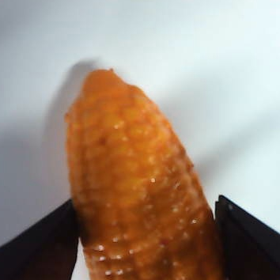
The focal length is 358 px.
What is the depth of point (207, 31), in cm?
14.8
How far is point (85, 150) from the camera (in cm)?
11.6
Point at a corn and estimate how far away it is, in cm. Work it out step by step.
Pixel: (139, 222)
Endpoints: (79, 220), (201, 188)
Apparent span = sqrt((201 - 79)**2 + (220 - 188)**2) = 126 px
True span ~ 4.2 cm
Distance from the camera = focal length * true span / apparent span = 358 * 4.2 / 126 = 11.9 cm
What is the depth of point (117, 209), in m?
0.111
